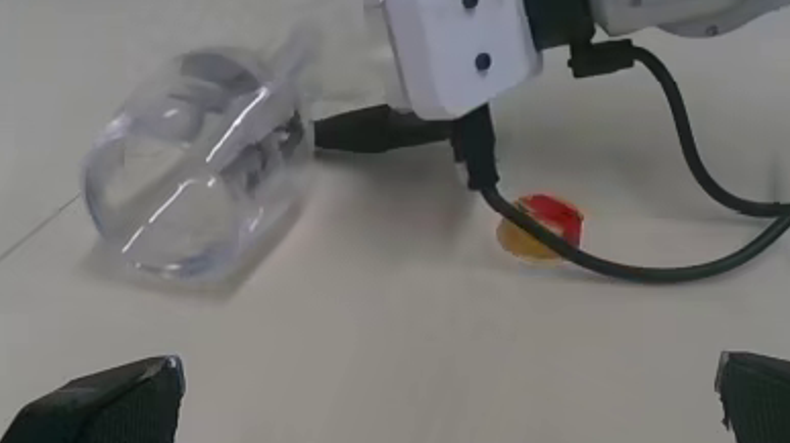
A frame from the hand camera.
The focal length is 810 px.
Test: the bottle width greater than 20 centimetres? Reply YES or NO.

NO

How far away does the bottle sit from the point where this was shot?

~30.4 centimetres

